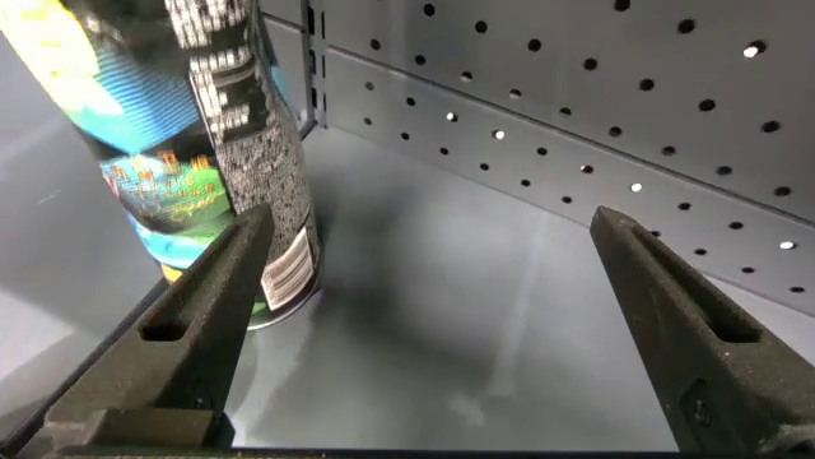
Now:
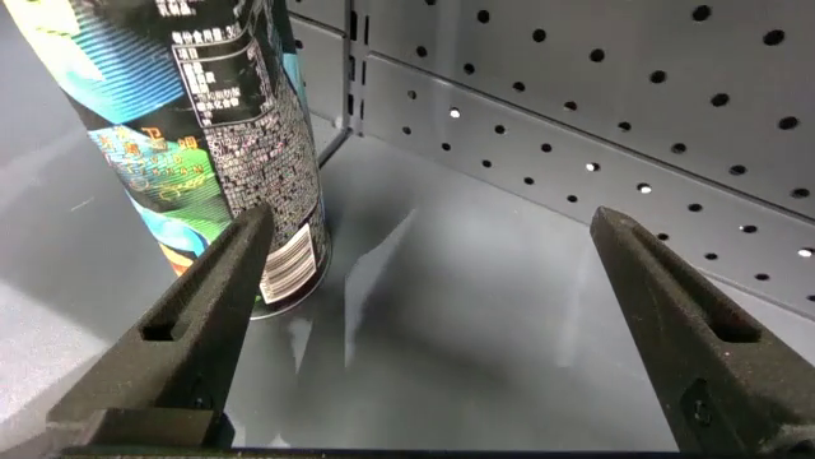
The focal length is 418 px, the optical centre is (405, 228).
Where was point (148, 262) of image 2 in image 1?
[116, 250]
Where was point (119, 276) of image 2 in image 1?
[87, 264]
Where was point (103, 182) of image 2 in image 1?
[73, 176]
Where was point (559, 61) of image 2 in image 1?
[501, 51]
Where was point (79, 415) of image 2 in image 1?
on the gripper
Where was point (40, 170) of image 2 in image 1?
[9, 165]
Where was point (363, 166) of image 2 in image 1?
[327, 157]
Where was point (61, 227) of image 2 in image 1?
[31, 219]
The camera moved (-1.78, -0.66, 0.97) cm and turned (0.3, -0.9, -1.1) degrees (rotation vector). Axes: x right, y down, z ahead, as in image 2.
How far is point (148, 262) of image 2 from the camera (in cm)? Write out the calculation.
In image 1: (116, 250)
Lens distortion: small
With the camera's turn undone = (116, 250) rotated by (-0.3, 0.9, 1.1) degrees = (125, 247)
Shift in x = 125 - 148 = -23 px
Pixels from centre = 125 - 405 = -280 px
Depth = (focal length * move right - pixels from centre * move ahead) / shift = (418 * (-1.78) - (-280) * 0.97) / (-23) = (-744.04 - (-271.6)) / (-23) = -472.44 / (-23) = 20.5 cm
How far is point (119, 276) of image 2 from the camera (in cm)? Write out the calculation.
In image 1: (87, 264)
Lens distortion: small
With the camera's turn undone = (87, 264) rotated by (-0.3, 0.9, 1.1) degrees = (96, 260)
Shift in x = 96 - 119 = -23 px
Pixels from centre = 96 - 405 = -309 px
Depth = (focal length * move right - pixels from centre * move ahead) / shift = (418 * (-1.78) - (-309) * 0.97) / (-23) = (-744.04 - (-299.73)) / (-23) = -444.31 / (-23) = 19.3 cm
